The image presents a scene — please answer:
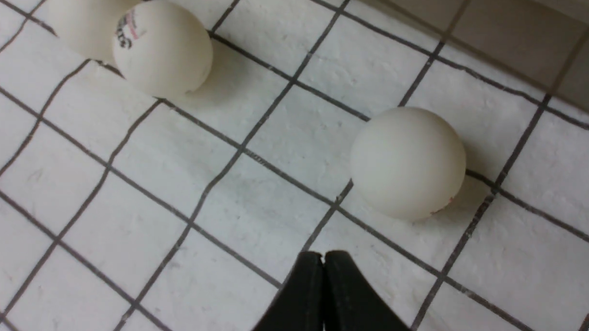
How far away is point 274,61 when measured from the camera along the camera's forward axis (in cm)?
20.6

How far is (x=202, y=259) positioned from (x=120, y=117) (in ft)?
0.265

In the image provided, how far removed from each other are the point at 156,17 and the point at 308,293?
0.137m

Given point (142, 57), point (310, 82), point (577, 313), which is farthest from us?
point (310, 82)

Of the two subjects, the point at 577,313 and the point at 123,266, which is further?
the point at 123,266

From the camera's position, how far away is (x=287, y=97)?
199 millimetres

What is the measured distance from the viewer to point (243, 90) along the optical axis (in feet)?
0.668

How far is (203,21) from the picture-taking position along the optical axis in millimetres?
220

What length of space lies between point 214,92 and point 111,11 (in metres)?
0.054

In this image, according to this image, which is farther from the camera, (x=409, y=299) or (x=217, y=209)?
(x=217, y=209)

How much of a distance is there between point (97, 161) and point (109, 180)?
0.039 feet

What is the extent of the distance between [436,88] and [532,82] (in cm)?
3.7

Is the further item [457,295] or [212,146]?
[212,146]

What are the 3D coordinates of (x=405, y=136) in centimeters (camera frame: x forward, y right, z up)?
(15.0, 3.8, 1.0)

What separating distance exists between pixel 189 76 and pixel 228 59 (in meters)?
0.029

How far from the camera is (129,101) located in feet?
0.698

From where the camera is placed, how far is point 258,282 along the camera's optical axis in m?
0.176

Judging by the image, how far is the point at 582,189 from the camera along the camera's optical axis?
0.163 meters

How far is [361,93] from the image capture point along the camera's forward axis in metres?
0.193

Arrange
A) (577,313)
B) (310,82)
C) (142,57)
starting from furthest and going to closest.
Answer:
(310,82) → (142,57) → (577,313)

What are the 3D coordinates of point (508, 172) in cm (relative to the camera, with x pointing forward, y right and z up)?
(17.0, 8.4, -0.3)

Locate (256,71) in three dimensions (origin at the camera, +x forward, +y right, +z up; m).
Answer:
(0.206, -0.018, 0.044)

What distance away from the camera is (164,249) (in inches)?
7.41
